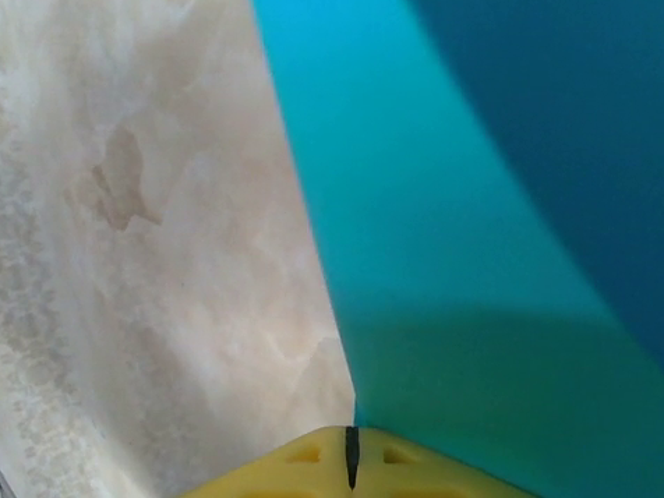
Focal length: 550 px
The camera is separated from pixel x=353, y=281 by 9 cm.
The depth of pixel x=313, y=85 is 9 cm.
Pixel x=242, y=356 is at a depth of 12 cm.
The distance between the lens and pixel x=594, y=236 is 6 cm.
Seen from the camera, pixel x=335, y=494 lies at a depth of 7 cm.
